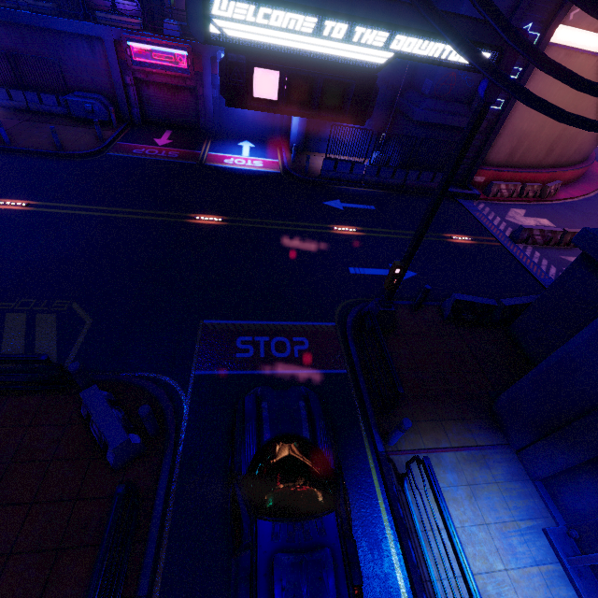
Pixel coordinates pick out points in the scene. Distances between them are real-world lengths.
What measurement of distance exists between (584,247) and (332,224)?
9.05 m

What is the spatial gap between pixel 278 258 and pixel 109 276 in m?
5.85

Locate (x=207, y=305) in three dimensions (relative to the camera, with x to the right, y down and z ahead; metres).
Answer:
(-2.91, 0.19, 9.55)

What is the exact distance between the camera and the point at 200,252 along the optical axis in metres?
11.4

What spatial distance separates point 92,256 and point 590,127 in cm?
1258

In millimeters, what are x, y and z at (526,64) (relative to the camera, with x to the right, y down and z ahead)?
(12014, -12409, 15789)

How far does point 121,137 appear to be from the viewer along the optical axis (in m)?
18.0

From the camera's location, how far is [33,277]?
9.30 meters

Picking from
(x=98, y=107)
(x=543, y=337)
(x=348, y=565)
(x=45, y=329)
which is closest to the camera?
(x=348, y=565)

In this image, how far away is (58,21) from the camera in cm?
1614

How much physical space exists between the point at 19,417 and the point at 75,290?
4118 mm

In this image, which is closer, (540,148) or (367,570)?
(367,570)

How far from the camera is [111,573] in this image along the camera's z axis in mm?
4434

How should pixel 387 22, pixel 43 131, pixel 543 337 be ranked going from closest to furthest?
pixel 387 22
pixel 543 337
pixel 43 131

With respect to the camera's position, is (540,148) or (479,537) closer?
(479,537)

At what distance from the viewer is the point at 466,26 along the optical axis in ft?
15.3

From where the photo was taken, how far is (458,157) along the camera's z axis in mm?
6160

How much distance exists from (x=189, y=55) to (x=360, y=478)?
22548 millimetres

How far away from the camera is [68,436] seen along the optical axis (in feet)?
20.2

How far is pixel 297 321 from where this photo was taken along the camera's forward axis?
378 inches

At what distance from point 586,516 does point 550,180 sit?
25.0 metres

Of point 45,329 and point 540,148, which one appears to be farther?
point 540,148

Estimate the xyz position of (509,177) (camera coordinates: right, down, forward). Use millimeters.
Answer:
(14556, -8424, 20656)
